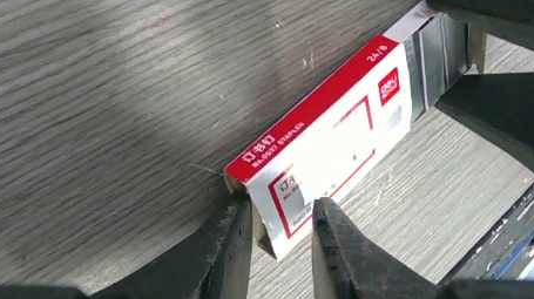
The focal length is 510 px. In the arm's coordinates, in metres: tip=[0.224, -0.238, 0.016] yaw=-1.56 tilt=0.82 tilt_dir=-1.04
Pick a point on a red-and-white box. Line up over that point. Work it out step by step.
Red-and-white box: pixel (319, 149)
Going straight down, the gripper lands at: (275, 204)
Gap right in the image ≈ 0.013 m
Gap up in the image ≈ 0.016 m
Image right, in the arm's axes = (cos(yaw), sin(yaw)) = (cos(-1.56), sin(-1.56)) = (0.011, -1.000)
Image up, in the arm's axes = (-sin(yaw), cos(yaw)) = (1.000, 0.011)
Move = gap right · image right + gap up · image up = 0.013 · (0.011, -1.000) + 0.016 · (1.000, 0.011) = (0.016, -0.013) m
Target = tip + move = (0.224, -0.238) + (0.016, -0.013) = (0.240, -0.251) m
Length of the move = √(0.016² + (-0.013)²) = 0.021 m
Lined up before the move (within 0.02 m)? 0.021 ≥ 0.02, so no
